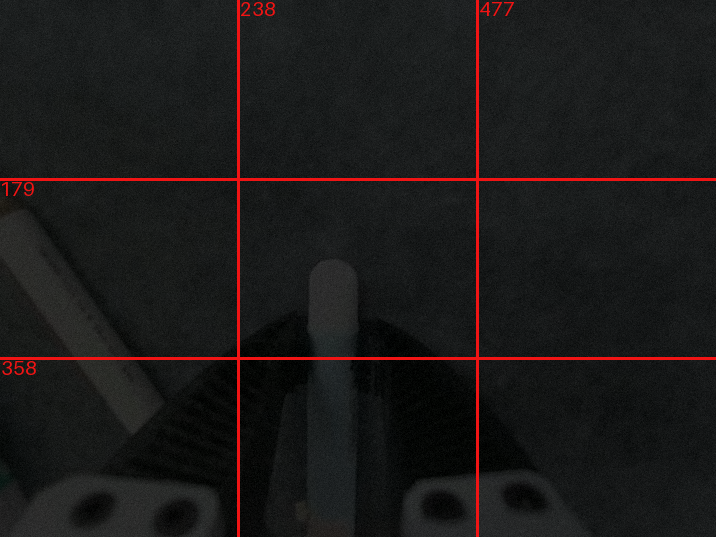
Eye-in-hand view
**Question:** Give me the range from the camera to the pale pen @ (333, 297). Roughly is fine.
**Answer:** 11cm.

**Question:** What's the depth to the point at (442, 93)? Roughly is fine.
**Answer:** 10cm.

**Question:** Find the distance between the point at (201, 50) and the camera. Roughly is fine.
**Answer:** 11cm.

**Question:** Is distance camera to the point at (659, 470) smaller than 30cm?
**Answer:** Yes.

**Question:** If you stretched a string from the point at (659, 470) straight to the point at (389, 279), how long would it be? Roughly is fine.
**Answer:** 8cm.

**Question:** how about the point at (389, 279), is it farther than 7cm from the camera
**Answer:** Yes.

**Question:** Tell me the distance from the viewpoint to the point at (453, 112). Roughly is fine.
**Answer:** 10cm.

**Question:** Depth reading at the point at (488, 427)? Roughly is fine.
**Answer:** 9cm.

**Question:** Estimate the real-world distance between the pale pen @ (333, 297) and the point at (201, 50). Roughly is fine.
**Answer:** 6cm.

